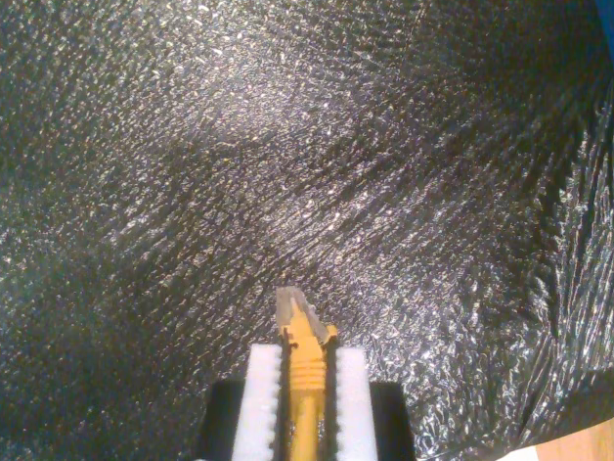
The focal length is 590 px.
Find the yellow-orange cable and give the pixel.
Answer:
[306, 388]

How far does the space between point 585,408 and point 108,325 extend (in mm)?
283

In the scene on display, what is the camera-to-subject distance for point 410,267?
13.78 inches

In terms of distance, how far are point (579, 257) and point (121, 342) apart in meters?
0.271

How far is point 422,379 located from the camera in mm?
348

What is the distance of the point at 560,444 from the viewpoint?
0.356m

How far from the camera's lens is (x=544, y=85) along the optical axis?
0.358 m

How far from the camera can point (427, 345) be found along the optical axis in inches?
13.71

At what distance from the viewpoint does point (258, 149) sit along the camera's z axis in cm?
34.9

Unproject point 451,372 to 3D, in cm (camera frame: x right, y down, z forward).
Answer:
(8.4, 8.3, 34.9)

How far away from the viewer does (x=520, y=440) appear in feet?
1.155

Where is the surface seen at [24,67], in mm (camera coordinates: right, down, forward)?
(-159, -92, 340)

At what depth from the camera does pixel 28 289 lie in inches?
13.34

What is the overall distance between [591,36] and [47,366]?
1.221 ft

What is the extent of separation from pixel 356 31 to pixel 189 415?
0.793 ft
